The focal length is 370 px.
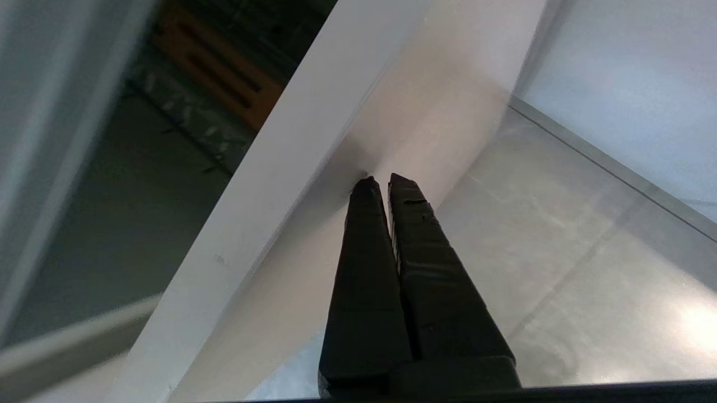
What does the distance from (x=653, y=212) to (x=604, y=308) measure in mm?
204

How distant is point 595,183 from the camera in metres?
0.700

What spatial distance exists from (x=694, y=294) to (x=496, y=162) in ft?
1.410

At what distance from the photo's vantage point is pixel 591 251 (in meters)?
0.714

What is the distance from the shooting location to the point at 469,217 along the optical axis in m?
0.780

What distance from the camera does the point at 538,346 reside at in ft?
2.511

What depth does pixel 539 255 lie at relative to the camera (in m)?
0.746

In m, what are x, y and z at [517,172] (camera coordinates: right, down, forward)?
(0.325, -0.070, 0.741)

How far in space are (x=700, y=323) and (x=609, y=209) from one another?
0.259m

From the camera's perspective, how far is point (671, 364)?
2.274 feet

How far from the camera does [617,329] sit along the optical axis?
716 millimetres

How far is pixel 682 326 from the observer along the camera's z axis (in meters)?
0.681

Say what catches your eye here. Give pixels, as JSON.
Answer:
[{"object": "brown slotted wooden strip", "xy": [216, 75]}]

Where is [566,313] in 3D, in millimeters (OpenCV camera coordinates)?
(427, 216, 741)
